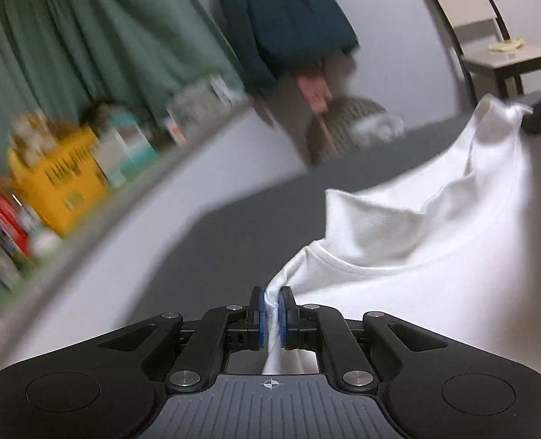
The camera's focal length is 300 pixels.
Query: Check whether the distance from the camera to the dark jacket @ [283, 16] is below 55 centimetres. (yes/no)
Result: No
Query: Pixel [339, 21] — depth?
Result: ~103 centimetres
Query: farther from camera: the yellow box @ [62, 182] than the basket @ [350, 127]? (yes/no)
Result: No
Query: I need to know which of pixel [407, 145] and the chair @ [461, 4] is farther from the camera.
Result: The chair @ [461, 4]
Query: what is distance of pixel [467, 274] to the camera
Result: ~20 centimetres
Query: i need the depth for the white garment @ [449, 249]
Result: ~22 centimetres
